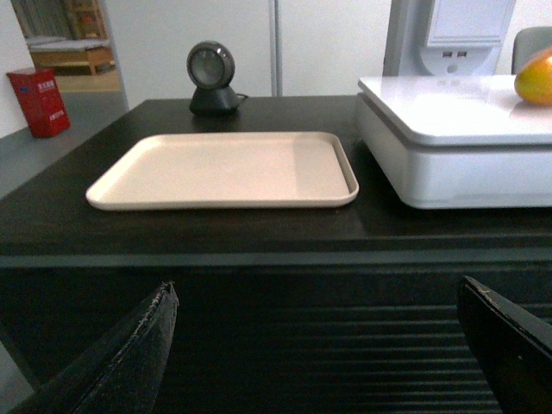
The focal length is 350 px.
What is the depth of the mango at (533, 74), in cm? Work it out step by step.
True size ≈ 4.8 cm
Endpoints: (533, 56), (533, 103)
Size in the image = 103 - 56 = 47 px
Distance = focal length · true size / size in the image = 350 · 4.8 / 47 = 35.7 cm
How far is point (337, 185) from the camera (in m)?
0.41
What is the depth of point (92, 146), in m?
0.56
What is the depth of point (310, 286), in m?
0.35
